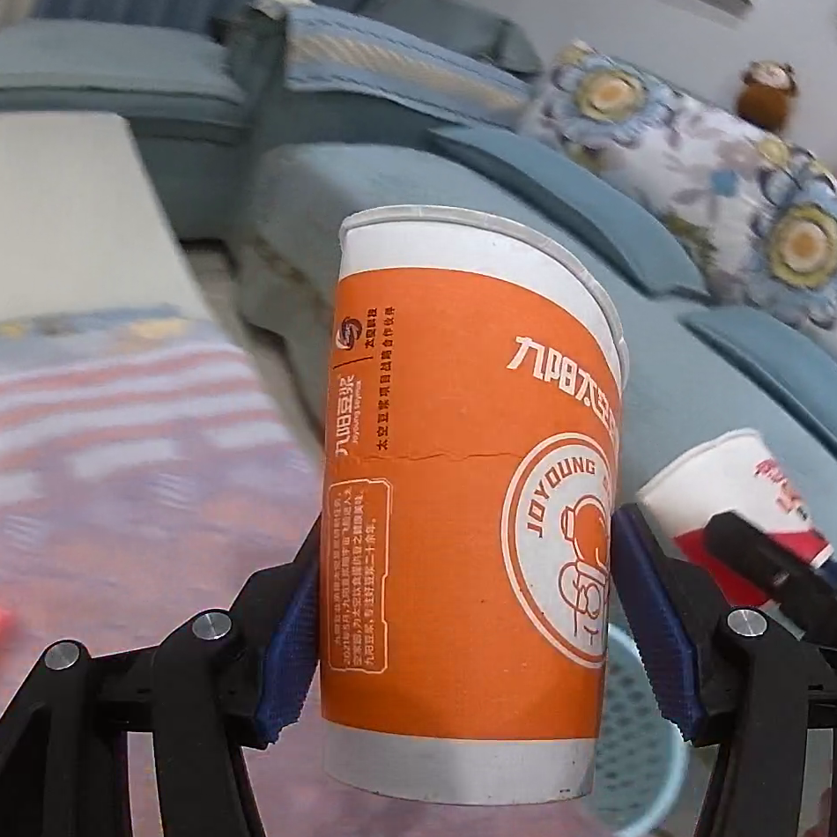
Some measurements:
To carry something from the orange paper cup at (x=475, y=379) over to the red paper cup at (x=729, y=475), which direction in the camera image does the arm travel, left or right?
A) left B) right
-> B)
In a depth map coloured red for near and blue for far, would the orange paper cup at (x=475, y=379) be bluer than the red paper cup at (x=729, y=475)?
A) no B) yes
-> A)
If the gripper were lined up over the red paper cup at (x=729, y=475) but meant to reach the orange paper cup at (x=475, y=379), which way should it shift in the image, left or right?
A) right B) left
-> B)
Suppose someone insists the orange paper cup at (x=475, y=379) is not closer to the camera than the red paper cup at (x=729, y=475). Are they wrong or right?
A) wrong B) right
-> A)
